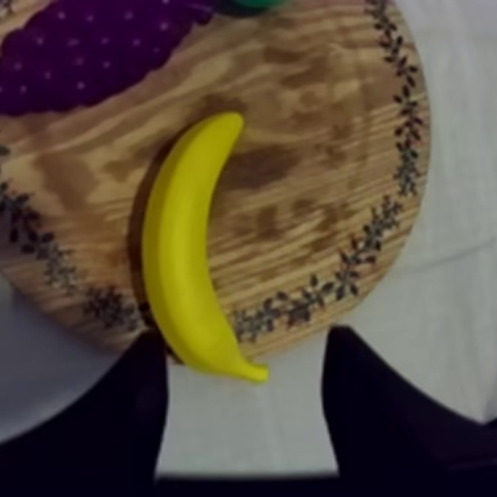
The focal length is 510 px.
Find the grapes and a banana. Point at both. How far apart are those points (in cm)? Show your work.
Grapes: at (79, 54), depth ≈ 23.3 cm
Banana: at (185, 251), depth ≈ 26.4 cm
Offset across the image ≈ 11.1 cm
Depth offset = 26.4 - 23.3 = 3.1 cm
Total distance = sqrt(offset across the image^2 + depth offset^2) = sqrt(11.1^2 + 3.1^2) = 11.5 cm
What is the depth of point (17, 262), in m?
0.26
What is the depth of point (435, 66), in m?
0.38
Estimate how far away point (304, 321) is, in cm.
32.1
